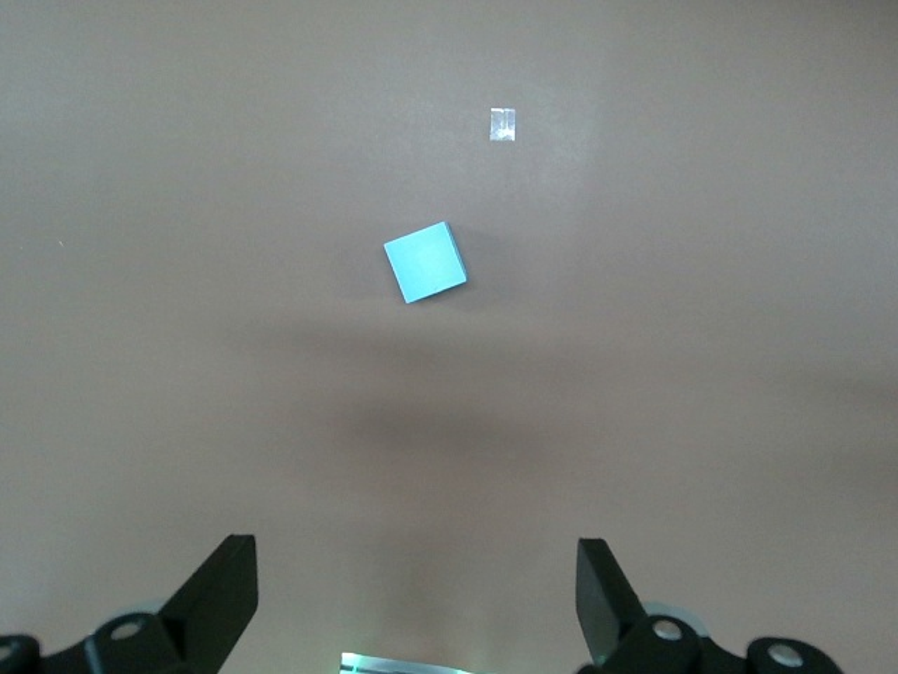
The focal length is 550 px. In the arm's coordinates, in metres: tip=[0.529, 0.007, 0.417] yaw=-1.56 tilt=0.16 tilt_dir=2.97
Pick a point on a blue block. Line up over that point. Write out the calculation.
Blue block: pixel (428, 267)
Spot straight below the gripper: (455, 303)
Error right in the picture ≈ -0.024 m
Error up in the picture ≈ 0.044 m
Picture right, in the arm's axes = (cos(yaw), sin(yaw)) = (cos(-1.56), sin(-1.56)) = (0.011, -1.000)
Picture up, in the arm's axes = (-sin(yaw), cos(yaw)) = (1.000, 0.011)
Move = error right · picture right + error up · picture up = -0.024 · (0.011, -1.000) + 0.044 · (1.000, 0.011) = (0.044, 0.024) m
Target = tip + move = (0.529, 0.007) + (0.044, 0.024) = (0.573, 0.031) m
Distance to move = √(0.044² + 0.024²) = 0.050 m
Already lined up (within 0.02 m)? 0.050 ≥ 0.02, so no
